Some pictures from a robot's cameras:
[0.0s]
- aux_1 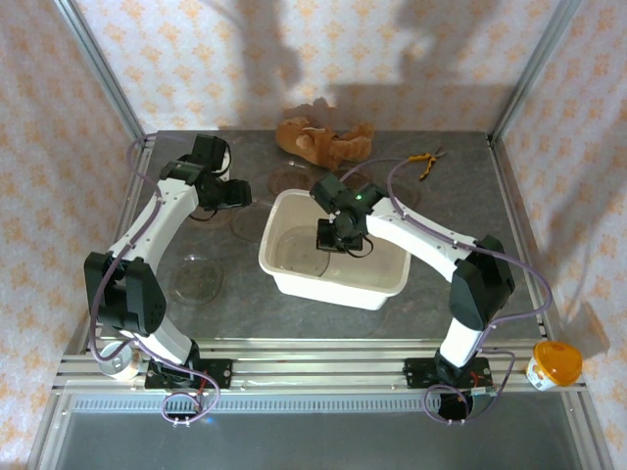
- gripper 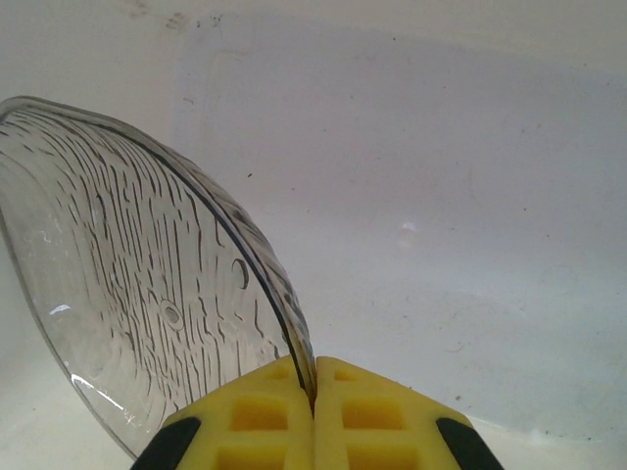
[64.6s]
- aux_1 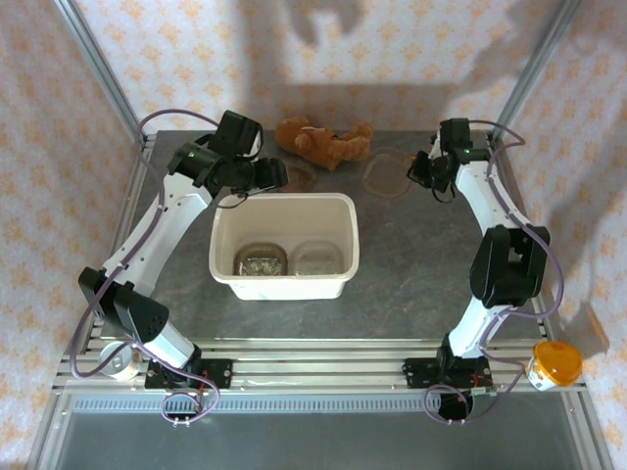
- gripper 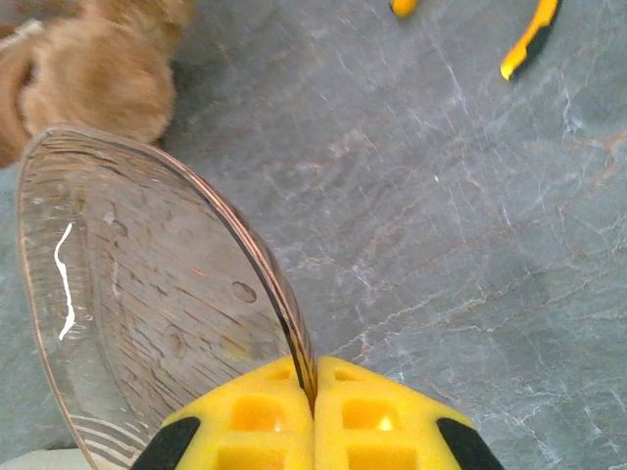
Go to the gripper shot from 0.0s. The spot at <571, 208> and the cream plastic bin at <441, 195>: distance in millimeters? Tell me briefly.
That's roughly 59 millimetres.
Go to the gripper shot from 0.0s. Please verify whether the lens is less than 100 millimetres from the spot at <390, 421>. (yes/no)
Yes
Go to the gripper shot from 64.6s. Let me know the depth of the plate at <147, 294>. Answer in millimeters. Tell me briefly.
Maybe 138 millimetres.
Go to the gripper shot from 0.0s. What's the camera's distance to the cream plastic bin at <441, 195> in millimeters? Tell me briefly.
Looks like 187 millimetres.
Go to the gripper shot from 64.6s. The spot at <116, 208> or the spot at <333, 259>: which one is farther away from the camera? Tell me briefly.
The spot at <333, 259>, it's more distant.
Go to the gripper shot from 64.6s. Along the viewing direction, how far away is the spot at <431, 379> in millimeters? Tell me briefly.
Approximately 228 millimetres.
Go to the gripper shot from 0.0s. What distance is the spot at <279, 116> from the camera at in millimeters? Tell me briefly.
I'd say 195 millimetres.
